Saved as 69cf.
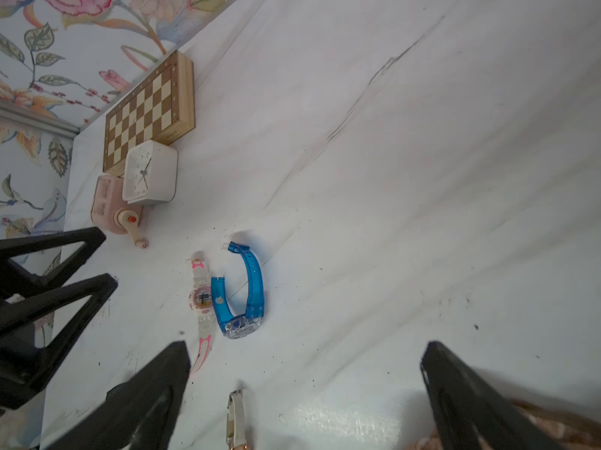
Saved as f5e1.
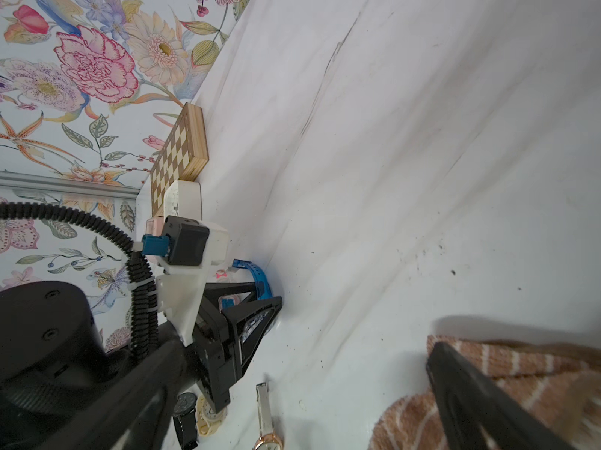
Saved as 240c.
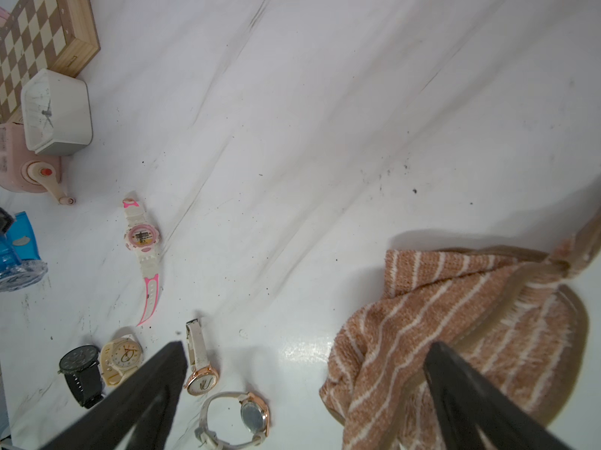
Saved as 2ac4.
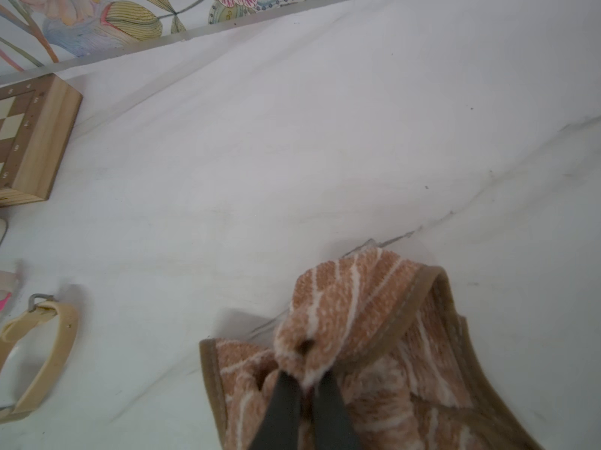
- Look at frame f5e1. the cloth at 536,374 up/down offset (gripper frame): down: 40 mm
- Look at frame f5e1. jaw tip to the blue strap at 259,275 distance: 219 mm
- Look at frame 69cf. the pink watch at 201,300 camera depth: 305 mm
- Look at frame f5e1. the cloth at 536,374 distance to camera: 131 mm
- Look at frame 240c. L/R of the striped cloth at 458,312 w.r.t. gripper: right
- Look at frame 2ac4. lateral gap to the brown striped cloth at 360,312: right: 20 mm
